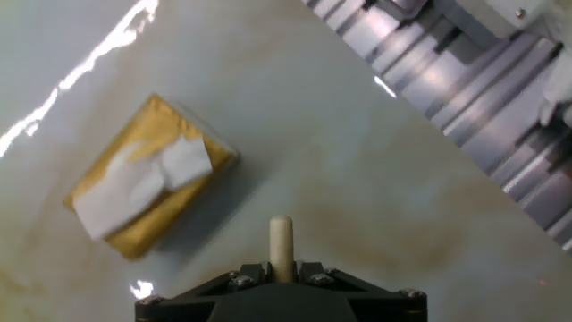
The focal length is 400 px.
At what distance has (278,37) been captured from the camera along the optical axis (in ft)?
1.289

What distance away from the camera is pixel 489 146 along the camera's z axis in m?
0.383

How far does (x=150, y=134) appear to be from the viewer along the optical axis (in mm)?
321

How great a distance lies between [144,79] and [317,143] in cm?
18.5

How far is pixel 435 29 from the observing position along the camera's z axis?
38.4 cm

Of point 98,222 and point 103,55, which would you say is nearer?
point 98,222

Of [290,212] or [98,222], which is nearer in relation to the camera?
[98,222]

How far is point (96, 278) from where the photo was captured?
41.4cm

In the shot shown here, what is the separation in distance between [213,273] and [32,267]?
19.1 cm

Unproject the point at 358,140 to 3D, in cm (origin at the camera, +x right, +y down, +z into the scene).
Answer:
(6.8, -1.6, 38.9)

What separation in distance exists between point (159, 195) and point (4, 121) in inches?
9.10

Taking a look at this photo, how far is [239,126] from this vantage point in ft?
1.306

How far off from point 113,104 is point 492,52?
1.217ft

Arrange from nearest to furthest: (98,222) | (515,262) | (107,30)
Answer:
(98,222) → (515,262) → (107,30)

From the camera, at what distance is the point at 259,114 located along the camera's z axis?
0.396m

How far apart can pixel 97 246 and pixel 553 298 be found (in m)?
0.445

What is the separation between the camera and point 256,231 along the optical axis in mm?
399

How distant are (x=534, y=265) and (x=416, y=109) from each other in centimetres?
18.2

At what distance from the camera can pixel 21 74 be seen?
415 mm

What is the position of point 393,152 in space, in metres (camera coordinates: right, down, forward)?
(0.101, -0.005, 0.387)

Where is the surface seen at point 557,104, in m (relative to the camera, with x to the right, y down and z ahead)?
(0.228, -0.045, 0.344)

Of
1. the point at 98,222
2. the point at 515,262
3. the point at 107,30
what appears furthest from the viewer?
the point at 107,30
